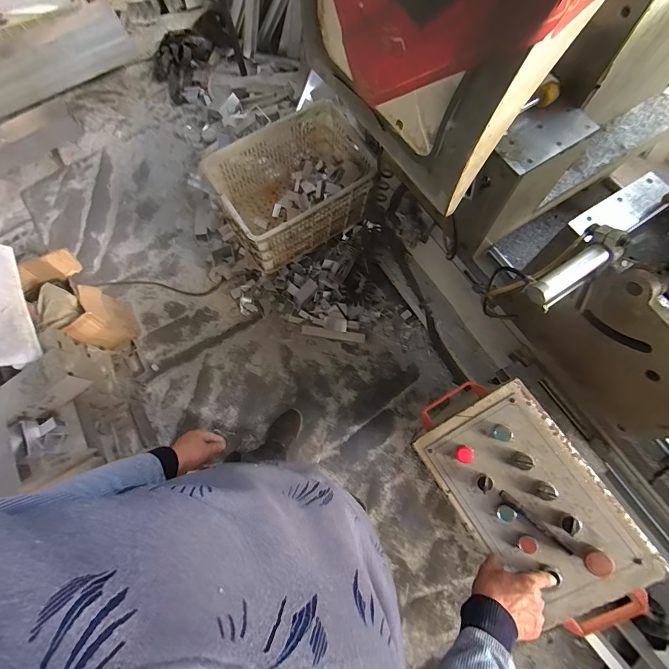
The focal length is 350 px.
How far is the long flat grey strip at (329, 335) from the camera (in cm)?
148.2
